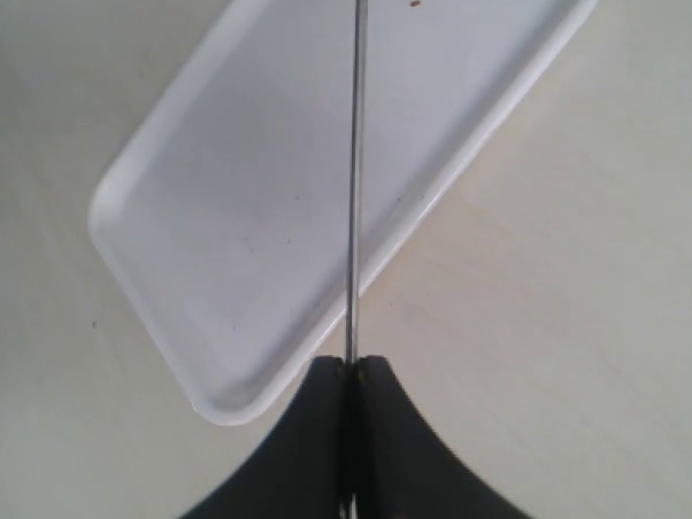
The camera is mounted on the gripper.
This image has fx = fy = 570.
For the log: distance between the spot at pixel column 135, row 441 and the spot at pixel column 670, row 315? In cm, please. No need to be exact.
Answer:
25 centimeters.
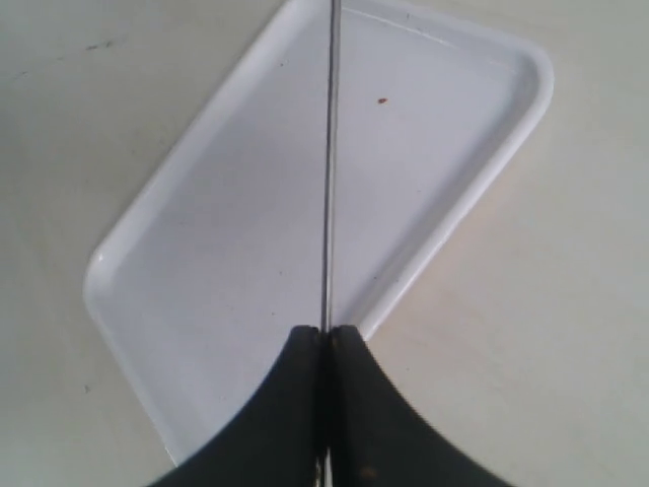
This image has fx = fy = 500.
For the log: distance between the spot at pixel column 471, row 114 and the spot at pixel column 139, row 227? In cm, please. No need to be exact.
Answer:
23 centimeters.
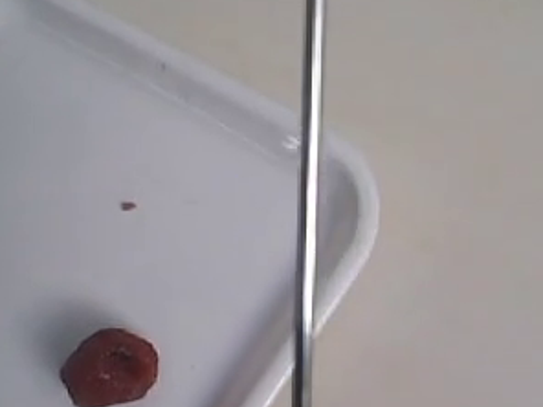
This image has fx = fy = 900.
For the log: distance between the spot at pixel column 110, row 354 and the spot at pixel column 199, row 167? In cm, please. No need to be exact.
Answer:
7 centimeters.
